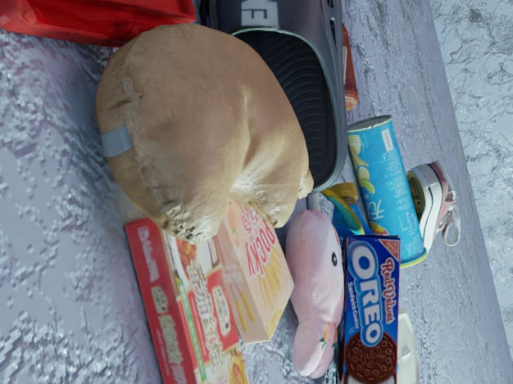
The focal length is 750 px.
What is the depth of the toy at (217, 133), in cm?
51.2
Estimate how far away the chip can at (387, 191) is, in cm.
106.9
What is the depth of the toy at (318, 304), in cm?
71.3
